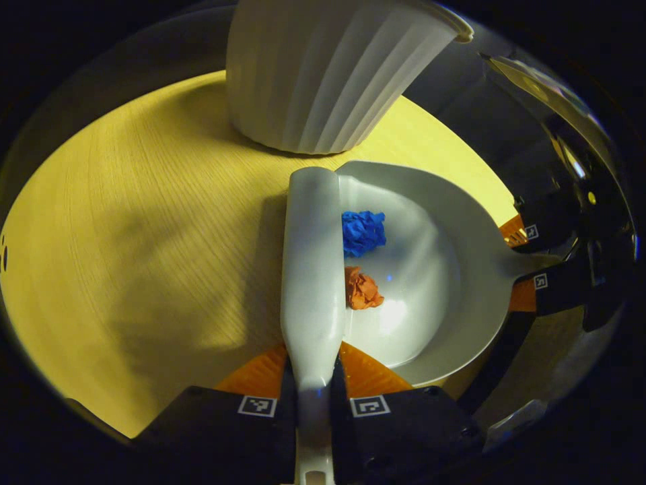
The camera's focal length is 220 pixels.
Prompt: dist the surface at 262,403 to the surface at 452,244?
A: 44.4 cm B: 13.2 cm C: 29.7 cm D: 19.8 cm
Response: D

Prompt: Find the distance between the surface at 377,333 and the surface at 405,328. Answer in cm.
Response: 2.6 cm

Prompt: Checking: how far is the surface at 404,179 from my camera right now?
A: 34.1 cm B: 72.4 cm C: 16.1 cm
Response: C

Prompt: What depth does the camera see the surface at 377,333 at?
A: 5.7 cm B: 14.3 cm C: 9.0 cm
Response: B

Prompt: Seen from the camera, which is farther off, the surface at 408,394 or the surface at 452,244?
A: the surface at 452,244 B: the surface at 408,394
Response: A

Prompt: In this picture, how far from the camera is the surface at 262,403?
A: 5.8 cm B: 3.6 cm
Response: A

